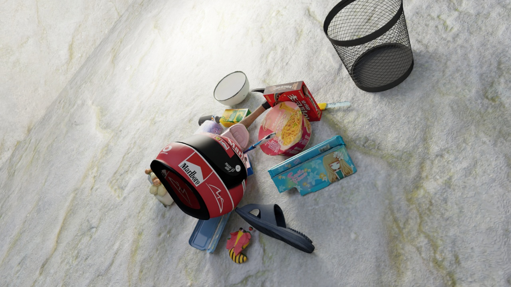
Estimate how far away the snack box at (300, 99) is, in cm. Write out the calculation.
Endpoints: (264, 89), (322, 111)
Real span ≈ 19.7 cm
Apparent span = sqrt((322 - 264)^2 + (111 - 89)^2) = 62 px
Focal length ≈ 370 px
Depth = focal length * real span / apparent span = 370 * 19.7 / 62 = 117.6 cm
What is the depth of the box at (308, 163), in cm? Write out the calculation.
Endpoints: (276, 187), (348, 152)
Real span ≈ 22.7 cm
Apparent span = sqrt((348 - 276)^2 + (187 - 152)^2) = 80 px
Depth = focal length * real span / apparent span = 370 * 22.7 / 80 = 105.0 cm
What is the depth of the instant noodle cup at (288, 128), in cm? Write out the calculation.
Endpoints: (285, 101), (285, 156)
Real span ≈ 17.1 cm
Apparent span = 156 - 101 = 55 px
Depth = focal length * real span / apparent span = 370 * 17.1 / 55 = 115.0 cm
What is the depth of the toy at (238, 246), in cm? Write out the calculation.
Endpoints: (241, 227), (235, 262)
Real span ≈ 10.0 cm
Apparent span = sqrt((241 - 235)^2 + (262 - 227)^2) = 36 px
Depth = focal length * real span / apparent span = 370 * 10.0 / 36 = 102.8 cm
